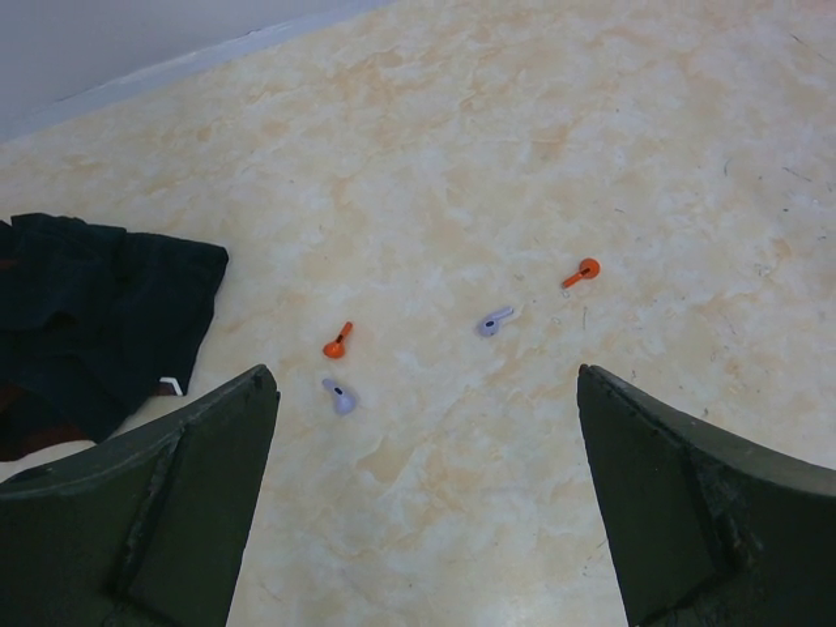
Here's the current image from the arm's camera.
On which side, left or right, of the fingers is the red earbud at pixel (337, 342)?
left
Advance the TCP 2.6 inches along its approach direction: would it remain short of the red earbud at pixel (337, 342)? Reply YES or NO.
YES
